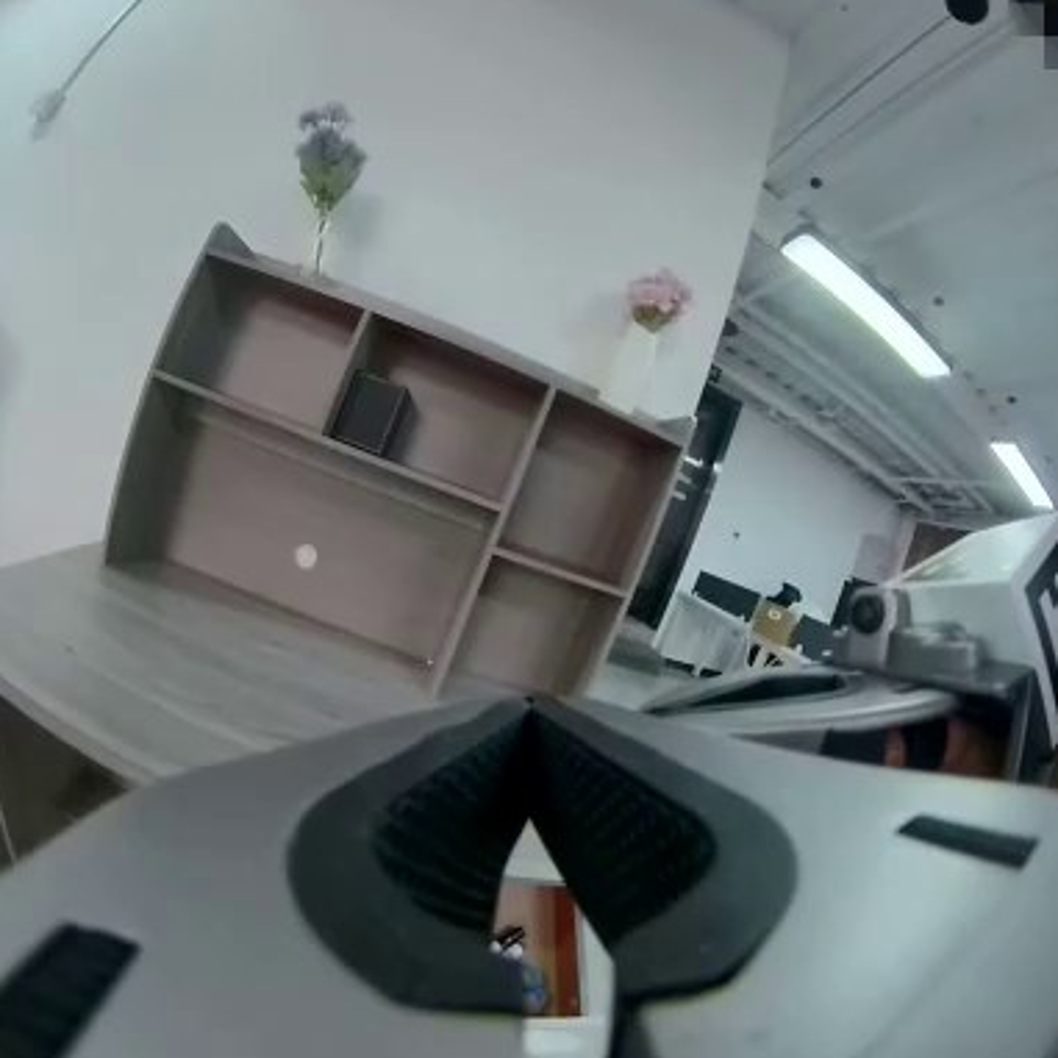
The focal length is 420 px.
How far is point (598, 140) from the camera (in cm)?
54.2
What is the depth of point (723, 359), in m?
2.538
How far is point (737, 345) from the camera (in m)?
2.405
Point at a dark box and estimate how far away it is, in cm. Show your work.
Location: (367, 415)
Edges: (360, 448), (388, 381)
Size in the image = √((388 − 360)² + (448 − 381)²) = 73 px
Physical size ≈ 8.1 cm
Depth = focal length × physical size ÷ size in the image = 420 × 8.1 ÷ 73 = 46.6 cm
